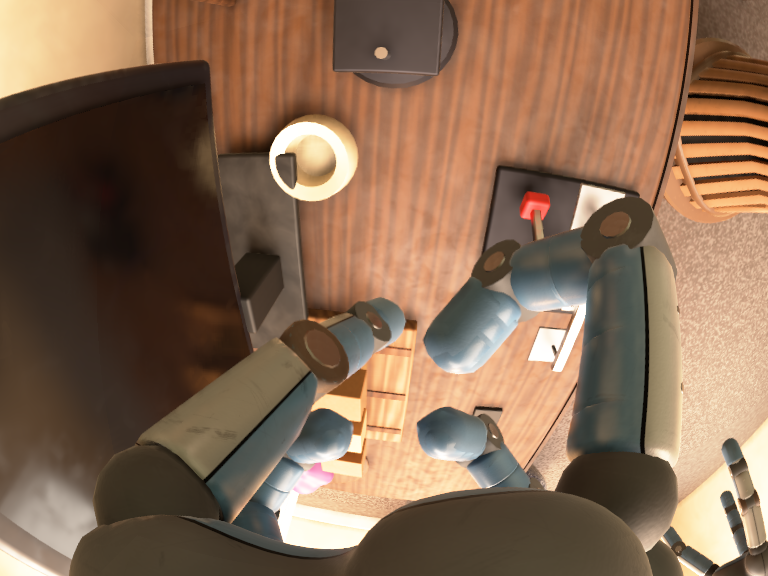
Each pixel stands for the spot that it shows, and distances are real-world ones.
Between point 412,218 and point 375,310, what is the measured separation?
1.231ft

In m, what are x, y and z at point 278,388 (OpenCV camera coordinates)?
(-0.023, 0.022, 0.077)

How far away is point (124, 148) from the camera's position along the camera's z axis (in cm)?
19.8

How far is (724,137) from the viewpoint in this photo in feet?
1.924

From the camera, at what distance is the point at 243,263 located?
1.634 feet

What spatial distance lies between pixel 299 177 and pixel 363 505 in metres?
3.078

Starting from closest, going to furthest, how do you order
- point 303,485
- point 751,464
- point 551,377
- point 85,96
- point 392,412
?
point 85,96
point 551,377
point 392,412
point 303,485
point 751,464

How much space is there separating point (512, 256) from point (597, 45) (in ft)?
1.427

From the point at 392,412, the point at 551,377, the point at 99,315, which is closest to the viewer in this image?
the point at 99,315

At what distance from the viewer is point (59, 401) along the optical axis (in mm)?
157

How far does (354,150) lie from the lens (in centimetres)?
44.6

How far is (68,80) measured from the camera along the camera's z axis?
13.8 centimetres

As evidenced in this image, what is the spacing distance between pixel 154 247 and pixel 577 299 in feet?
0.949

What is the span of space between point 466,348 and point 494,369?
0.584m

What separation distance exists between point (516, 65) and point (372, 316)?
399 millimetres

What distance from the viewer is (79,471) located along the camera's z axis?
0.166m

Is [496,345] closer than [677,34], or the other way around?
[496,345]

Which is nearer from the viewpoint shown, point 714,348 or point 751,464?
point 714,348

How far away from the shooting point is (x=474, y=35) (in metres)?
0.356

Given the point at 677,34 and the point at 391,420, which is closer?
the point at 677,34

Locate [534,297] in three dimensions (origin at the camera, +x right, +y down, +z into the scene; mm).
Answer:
(43, 3, 98)

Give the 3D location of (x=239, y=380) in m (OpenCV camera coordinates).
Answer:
(-0.031, 0.020, 0.073)

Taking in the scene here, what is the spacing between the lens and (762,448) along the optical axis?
66.14 inches
